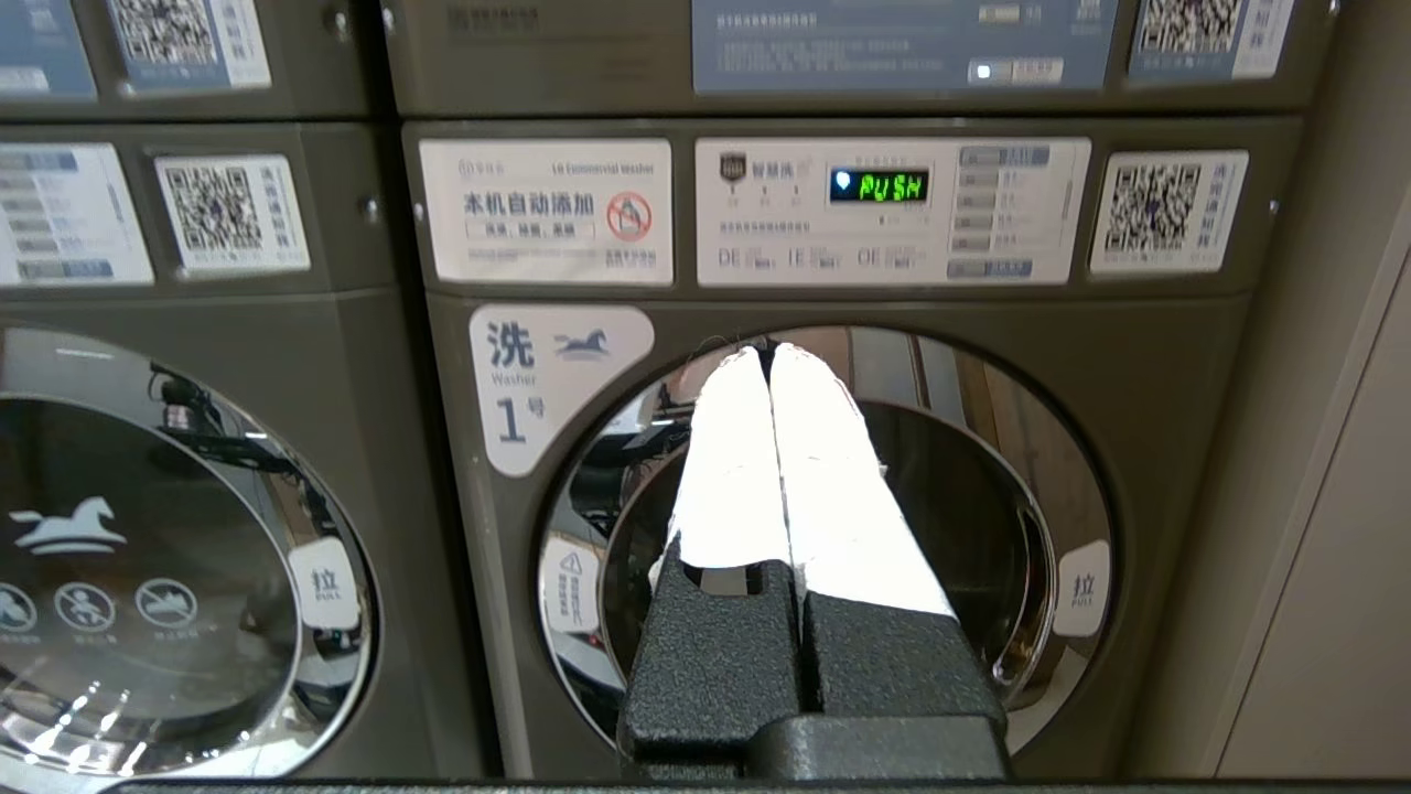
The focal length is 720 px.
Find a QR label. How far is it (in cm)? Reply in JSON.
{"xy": [1169, 207], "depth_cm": 52.9}
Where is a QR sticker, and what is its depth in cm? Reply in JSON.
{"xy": [173, 40], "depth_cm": 50.5}
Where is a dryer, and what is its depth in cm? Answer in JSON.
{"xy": [233, 599], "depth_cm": 69.0}
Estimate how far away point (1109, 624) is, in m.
0.681
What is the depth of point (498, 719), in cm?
76.7
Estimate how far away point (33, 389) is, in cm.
60.4
